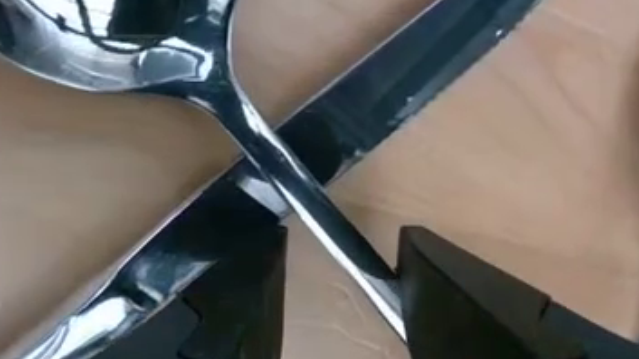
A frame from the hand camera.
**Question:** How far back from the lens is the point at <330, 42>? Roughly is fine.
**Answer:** Approximately 4 inches.

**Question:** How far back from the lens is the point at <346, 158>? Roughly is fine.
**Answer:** Approximately 4 inches.

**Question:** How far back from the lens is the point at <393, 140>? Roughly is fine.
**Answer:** Approximately 4 inches.

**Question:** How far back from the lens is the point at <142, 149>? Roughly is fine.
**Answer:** Approximately 4 inches.

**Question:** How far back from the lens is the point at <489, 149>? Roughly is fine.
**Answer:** Approximately 5 inches.

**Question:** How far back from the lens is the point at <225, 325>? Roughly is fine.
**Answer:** Approximately 3 inches.

